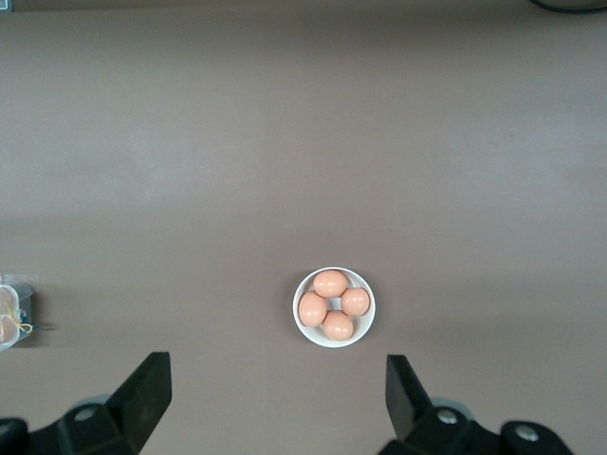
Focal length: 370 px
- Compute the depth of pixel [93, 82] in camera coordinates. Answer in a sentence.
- Pixel [93, 82] has a depth from the camera of 22.7 inches.
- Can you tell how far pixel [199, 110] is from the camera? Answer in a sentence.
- The distance from the camera to pixel [199, 110] is 22.5 inches.
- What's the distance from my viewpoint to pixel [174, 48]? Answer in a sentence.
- Pixel [174, 48] is at a depth of 22.3 inches.
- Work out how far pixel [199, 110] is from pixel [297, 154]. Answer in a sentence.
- Pixel [297, 154] lies at a distance from pixel [199, 110] of about 6.6 inches.
